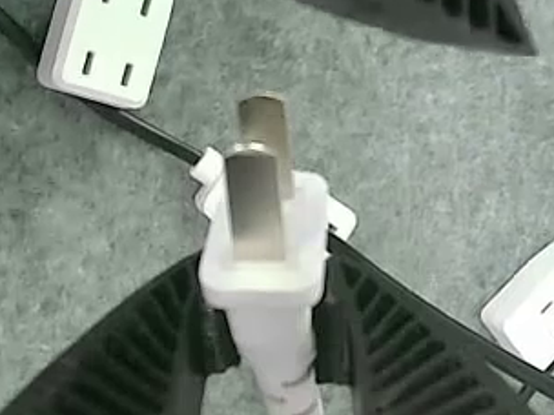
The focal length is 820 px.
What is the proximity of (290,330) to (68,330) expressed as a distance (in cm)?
17.6

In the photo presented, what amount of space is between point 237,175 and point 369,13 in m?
0.031

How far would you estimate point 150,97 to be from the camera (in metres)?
0.272

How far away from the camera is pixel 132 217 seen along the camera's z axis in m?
0.277

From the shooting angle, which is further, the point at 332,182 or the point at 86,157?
the point at 332,182

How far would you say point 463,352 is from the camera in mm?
108

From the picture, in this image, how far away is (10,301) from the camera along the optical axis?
0.269 meters

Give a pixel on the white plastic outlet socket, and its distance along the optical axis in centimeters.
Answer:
(112, 11), 24.3 centimeters

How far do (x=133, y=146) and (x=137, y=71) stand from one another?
0.105 ft

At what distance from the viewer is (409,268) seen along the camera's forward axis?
318 mm

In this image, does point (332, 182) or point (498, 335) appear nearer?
point (332, 182)

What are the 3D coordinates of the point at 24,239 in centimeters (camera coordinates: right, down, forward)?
(-7.9, 1.0, 26.7)

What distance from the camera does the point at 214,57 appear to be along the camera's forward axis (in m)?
0.276

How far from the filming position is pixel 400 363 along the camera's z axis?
107 mm

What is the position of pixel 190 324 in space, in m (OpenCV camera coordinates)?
(-0.012, 0.016, 0.116)

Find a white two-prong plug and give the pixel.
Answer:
[259,224]

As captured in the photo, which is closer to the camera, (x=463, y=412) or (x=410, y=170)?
(x=463, y=412)

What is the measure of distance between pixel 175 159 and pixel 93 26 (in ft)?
0.182

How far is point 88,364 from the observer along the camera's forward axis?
0.105 meters
